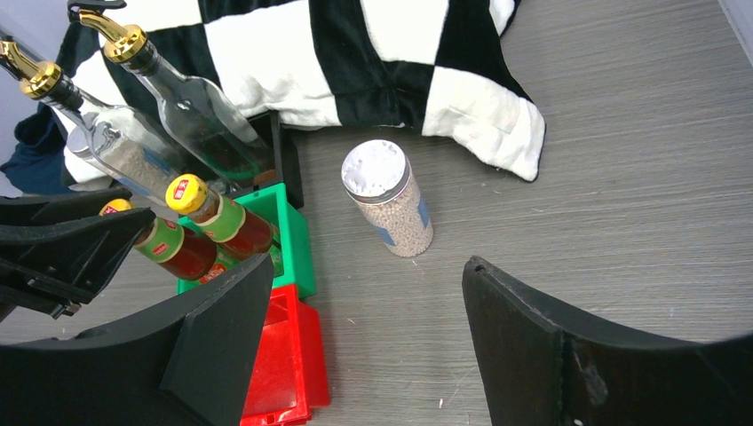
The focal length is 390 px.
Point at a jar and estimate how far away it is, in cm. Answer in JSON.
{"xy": [380, 182], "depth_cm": 31.2}
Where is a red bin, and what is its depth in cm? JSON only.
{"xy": [297, 388], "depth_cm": 33.2}
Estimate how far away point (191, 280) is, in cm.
39.3
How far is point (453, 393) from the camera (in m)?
0.366
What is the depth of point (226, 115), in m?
0.377
